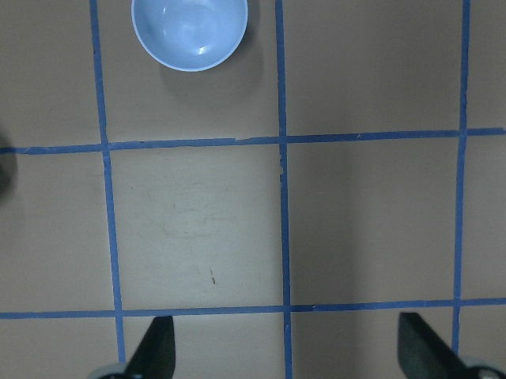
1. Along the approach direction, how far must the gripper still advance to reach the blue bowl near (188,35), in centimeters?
~34.5 centimeters
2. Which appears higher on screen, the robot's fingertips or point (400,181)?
point (400,181)
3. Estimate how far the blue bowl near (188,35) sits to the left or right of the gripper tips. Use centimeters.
10.2 centimeters left
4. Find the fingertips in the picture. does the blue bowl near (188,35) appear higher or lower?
higher
